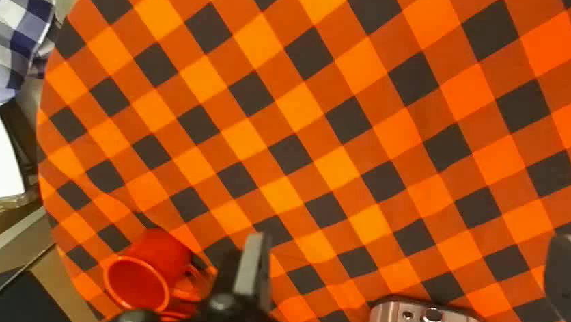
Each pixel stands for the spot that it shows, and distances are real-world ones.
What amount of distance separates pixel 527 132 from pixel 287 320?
406 millimetres

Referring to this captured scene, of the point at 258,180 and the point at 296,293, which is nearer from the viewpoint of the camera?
the point at 258,180

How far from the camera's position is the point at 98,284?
30.92 inches

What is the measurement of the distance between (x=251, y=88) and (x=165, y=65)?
10.1cm

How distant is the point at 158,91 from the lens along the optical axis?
1.930 feet

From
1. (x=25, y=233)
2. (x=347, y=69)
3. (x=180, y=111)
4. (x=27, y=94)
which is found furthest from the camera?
(x=25, y=233)

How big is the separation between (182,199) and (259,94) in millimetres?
192

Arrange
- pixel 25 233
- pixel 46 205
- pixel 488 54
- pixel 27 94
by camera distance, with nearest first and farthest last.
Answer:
pixel 488 54, pixel 46 205, pixel 27 94, pixel 25 233

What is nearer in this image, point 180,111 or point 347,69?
point 347,69

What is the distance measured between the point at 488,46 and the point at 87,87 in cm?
44.8

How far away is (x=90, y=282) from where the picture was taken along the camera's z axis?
790 mm

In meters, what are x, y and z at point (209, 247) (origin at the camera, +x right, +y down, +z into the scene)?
(-0.101, 0.116, 0.670)

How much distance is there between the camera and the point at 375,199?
0.57 meters

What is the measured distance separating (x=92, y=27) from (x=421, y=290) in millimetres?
490

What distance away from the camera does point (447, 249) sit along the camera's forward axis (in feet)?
1.87

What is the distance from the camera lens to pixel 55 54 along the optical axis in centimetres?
60.6

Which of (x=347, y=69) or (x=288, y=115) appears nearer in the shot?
(x=347, y=69)

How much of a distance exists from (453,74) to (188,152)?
31.8 cm

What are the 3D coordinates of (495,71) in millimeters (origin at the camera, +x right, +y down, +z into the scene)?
(197, -84, 466)

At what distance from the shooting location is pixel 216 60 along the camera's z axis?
548mm

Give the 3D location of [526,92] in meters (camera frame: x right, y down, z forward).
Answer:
(0.226, -0.064, 0.465)

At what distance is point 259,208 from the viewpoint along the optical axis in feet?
2.05

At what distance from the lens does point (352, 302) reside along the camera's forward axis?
64.8 cm
